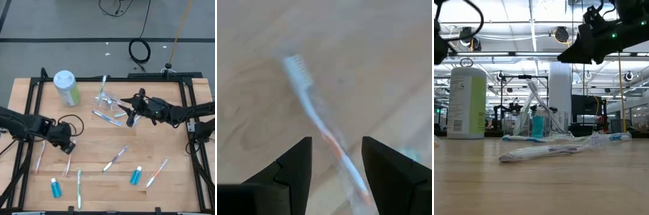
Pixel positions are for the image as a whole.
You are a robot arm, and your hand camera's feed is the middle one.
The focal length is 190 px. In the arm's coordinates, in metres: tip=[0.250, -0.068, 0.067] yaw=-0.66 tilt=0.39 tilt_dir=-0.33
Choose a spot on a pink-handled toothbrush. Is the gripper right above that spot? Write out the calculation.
Pink-handled toothbrush: at (311, 107)
Where the gripper would land: (300, 114)
Gap right in the image ≈ 0.011 m
Gap up in the image ≈ 0.005 m
Image right, in the arm's axes = (cos(yaw), sin(yaw)) = (cos(-0.66), sin(-0.66)) = (0.790, -0.613)
Image up, in the arm's axes = (-sin(yaw), cos(yaw)) = (0.613, 0.790)
Move = gap right × image right + gap up × image up = 0.011 × (0.790, -0.613) + 0.005 × (0.613, 0.790) = (0.012, -0.003) m
Target = tip + move = (0.250, -0.068) + (0.012, -0.003) = (0.262, -0.071) m
Distance to move = √(0.012² + (-0.003)²) = 0.012 m
Lined up (within 0.02 m)? 0.012 < 0.02, so yes
